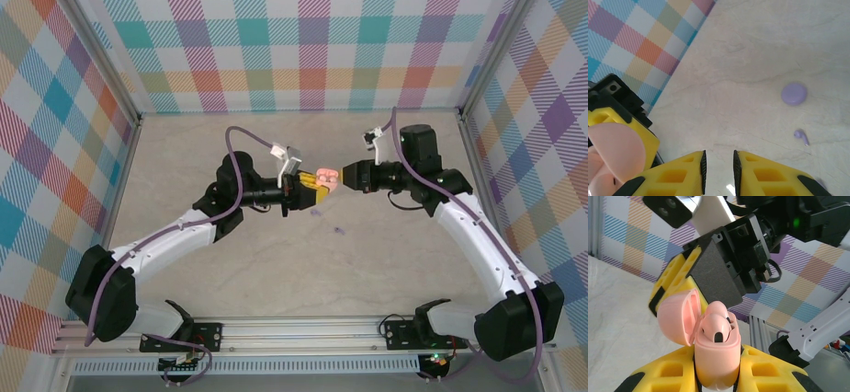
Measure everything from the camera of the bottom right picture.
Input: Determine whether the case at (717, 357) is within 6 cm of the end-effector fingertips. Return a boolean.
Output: true
